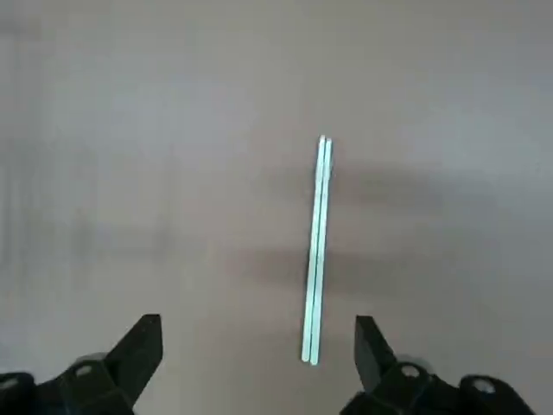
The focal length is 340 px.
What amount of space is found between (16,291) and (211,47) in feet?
1.007

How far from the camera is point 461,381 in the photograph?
0.095 metres

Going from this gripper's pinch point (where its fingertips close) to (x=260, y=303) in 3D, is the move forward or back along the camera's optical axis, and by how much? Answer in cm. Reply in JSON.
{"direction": "forward", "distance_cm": 17.7}

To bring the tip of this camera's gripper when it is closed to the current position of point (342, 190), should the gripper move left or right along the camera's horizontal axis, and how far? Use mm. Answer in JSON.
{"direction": "right", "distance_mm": 69}

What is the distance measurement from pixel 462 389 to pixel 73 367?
0.111 metres

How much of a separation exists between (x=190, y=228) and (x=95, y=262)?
4.01 inches

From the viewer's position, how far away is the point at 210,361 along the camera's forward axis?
0.344 meters

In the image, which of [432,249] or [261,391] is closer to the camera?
[432,249]

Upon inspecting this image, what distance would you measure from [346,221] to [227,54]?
0.610 feet

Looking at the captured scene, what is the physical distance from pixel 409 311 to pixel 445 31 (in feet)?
0.856

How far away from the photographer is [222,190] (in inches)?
12.41

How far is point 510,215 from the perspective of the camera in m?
0.316

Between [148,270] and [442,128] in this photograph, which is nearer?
[442,128]

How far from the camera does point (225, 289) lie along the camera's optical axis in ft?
1.086

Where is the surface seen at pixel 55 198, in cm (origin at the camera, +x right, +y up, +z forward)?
(-21.3, 1.3, 31.8)

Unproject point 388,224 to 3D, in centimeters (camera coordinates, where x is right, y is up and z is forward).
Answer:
(10.5, -1.1, 31.9)

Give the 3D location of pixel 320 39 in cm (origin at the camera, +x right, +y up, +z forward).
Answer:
(3.8, 15.1, 29.2)

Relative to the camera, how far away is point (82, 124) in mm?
306

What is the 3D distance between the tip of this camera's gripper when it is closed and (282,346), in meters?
0.204

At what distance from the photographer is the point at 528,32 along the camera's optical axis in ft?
0.948

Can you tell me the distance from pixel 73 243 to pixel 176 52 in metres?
0.206

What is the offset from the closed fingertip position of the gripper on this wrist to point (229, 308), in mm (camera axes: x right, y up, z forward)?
(-40, -45, 178)

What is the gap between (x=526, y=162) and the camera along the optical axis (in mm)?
308

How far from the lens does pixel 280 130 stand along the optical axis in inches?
12.02

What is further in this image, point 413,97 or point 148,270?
point 148,270
